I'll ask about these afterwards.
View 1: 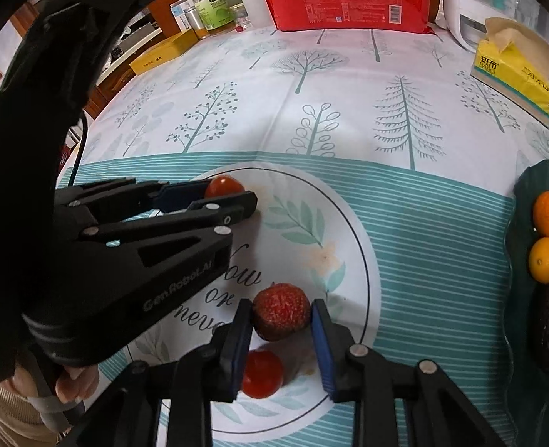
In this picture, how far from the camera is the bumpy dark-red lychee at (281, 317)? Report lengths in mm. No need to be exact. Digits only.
105

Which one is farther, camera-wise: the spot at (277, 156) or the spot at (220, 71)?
spot at (220, 71)

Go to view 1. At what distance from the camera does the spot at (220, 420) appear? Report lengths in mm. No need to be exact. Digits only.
107

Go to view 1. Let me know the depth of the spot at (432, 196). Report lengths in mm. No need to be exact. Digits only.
136

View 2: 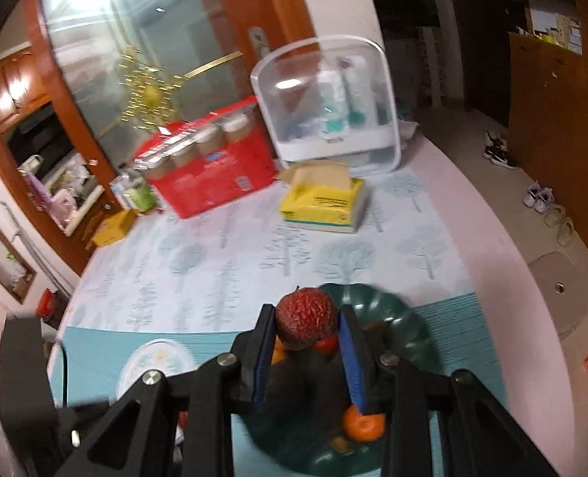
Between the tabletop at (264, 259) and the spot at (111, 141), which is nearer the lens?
tabletop at (264, 259)

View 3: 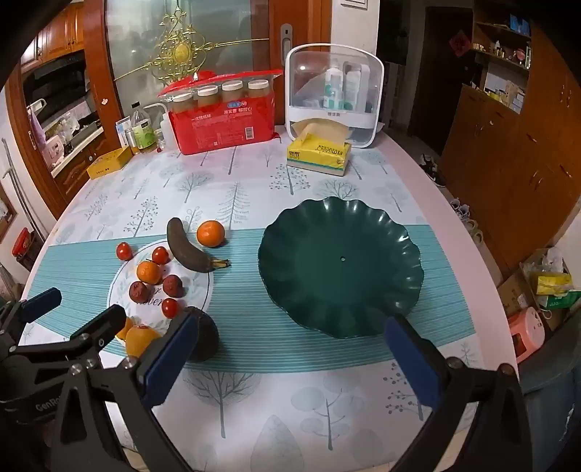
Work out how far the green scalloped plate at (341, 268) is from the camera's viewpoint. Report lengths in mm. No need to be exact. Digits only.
314

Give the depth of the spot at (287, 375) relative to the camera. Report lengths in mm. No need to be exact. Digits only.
228

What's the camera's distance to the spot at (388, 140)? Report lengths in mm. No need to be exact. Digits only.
639

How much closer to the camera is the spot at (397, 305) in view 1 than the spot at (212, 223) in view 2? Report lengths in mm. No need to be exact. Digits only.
460

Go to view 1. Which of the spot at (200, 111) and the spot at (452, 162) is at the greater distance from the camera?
spot at (200, 111)

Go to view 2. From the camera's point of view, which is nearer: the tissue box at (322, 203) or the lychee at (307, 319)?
lychee

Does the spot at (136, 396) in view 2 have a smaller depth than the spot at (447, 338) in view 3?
yes

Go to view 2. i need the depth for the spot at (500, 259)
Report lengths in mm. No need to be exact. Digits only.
285

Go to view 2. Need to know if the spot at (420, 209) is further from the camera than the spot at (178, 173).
no

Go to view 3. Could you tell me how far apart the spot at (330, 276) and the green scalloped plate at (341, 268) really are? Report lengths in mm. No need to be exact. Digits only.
21

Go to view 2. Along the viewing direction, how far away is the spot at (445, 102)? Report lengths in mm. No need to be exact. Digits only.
2352

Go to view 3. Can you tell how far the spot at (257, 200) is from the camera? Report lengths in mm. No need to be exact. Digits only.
419

